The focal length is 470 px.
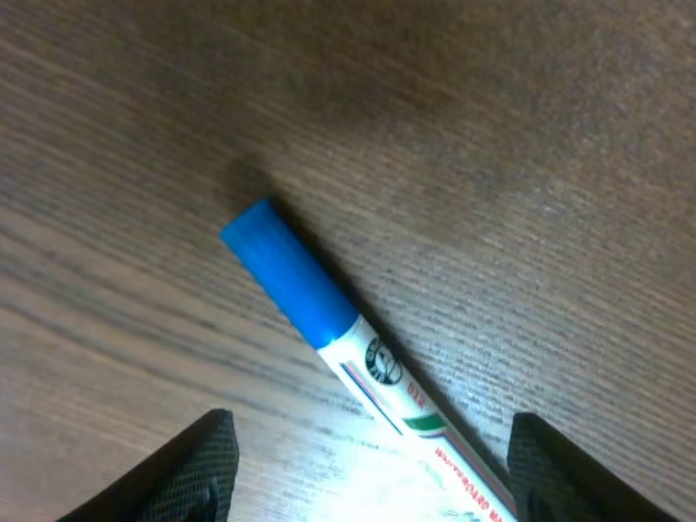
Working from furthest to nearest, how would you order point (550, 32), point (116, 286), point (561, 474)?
point (116, 286)
point (550, 32)
point (561, 474)

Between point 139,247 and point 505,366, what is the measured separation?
4.21 inches

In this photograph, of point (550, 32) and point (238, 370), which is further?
point (238, 370)

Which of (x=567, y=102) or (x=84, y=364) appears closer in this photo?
(x=567, y=102)

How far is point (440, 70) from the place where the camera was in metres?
0.112

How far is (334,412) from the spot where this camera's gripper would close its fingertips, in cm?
4.8

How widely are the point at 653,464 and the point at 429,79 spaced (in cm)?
13.9

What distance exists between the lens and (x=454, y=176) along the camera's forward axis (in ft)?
0.392

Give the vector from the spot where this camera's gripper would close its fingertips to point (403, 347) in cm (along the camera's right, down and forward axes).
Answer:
(1.1, -1.0, 4.0)

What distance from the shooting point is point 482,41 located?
0.361 ft

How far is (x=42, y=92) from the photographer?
116 mm

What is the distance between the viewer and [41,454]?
0.147 m

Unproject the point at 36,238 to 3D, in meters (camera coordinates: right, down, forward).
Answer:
(-0.081, -0.006, 0.127)

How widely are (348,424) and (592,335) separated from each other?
7.6 cm

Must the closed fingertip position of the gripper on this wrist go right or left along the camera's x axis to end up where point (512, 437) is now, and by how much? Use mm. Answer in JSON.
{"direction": "right", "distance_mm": 28}

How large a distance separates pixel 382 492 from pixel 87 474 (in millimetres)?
92

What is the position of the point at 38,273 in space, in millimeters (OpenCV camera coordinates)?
(-83, 3, 130)

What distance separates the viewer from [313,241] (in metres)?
0.126

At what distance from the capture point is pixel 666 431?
14.1 cm

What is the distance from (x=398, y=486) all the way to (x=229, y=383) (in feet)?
0.206

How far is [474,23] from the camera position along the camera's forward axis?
10.9 cm

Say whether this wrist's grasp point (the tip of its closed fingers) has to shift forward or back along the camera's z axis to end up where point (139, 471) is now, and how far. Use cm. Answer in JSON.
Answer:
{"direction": "back", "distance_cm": 2.6}

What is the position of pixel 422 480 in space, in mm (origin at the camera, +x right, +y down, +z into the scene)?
(24, 70, 148)

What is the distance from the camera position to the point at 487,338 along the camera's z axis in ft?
0.436

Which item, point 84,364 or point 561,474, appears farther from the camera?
point 84,364

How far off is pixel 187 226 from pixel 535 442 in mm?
96

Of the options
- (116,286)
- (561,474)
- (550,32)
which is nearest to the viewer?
(561,474)
